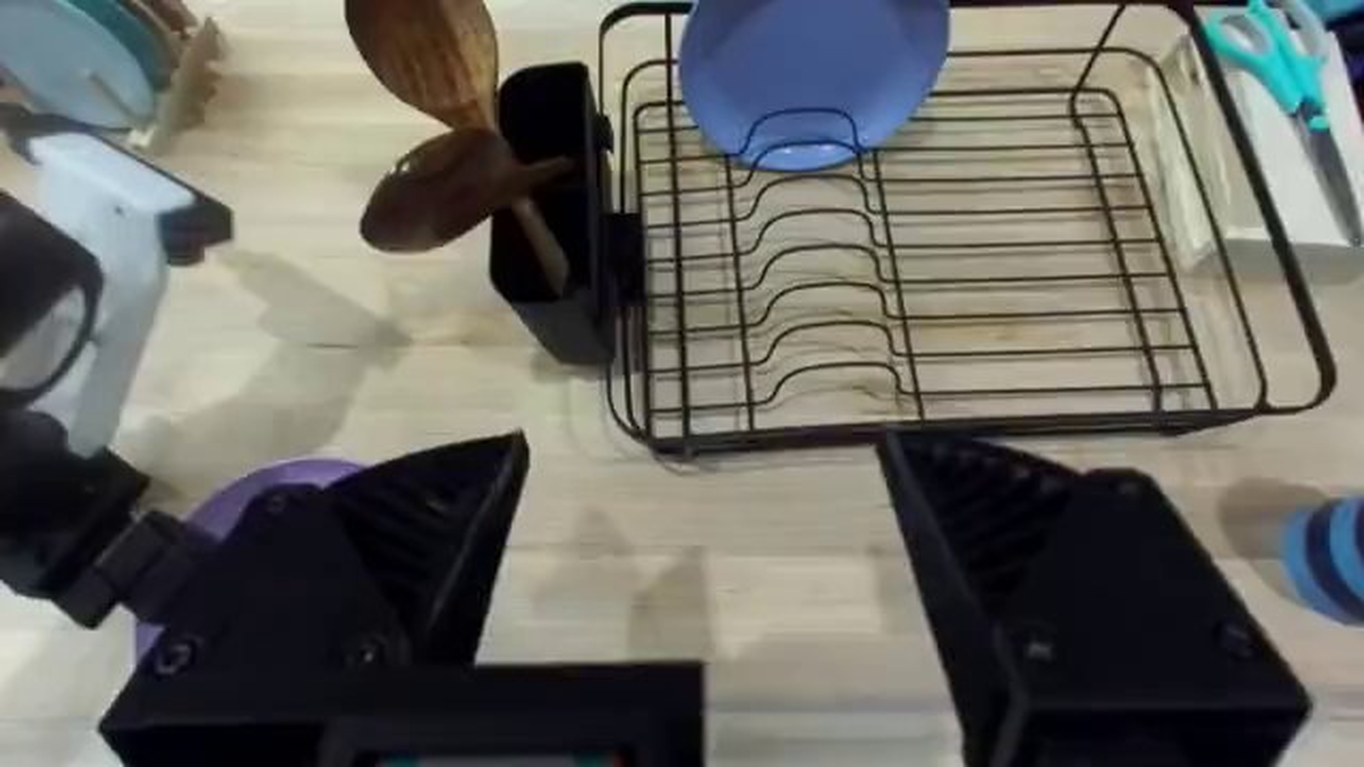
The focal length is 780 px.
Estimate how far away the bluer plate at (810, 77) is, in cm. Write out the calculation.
True size ≈ 17.2 cm
Edge pixels: (680, 86), (932, 86)
Size in pixels = 932 - 680 = 252 px
Depth = focal length · true size / size in pixels = 780 · 17.2 / 252 = 53.2 cm
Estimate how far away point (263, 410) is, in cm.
50.1
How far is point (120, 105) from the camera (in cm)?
54.2
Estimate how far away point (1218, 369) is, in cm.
51.8
